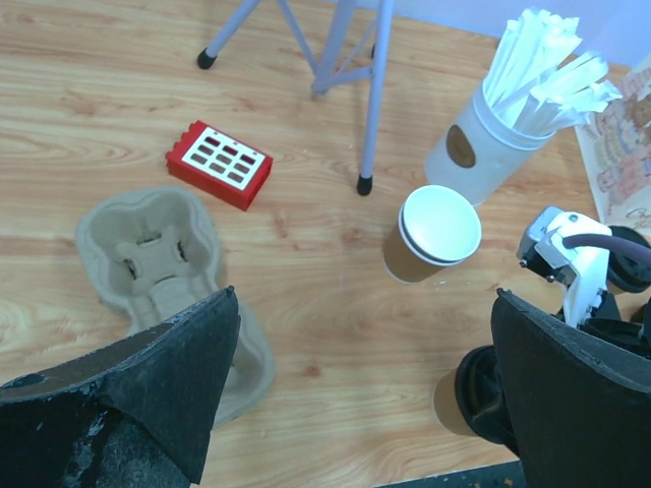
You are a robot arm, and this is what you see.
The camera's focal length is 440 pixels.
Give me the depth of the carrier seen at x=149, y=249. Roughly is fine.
approx. 43cm
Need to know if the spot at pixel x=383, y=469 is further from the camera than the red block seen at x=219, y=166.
no
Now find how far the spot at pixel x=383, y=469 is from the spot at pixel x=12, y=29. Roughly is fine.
approx. 65cm
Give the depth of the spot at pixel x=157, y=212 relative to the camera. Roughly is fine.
approx. 42cm
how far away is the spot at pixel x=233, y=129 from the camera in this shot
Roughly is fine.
approx. 57cm
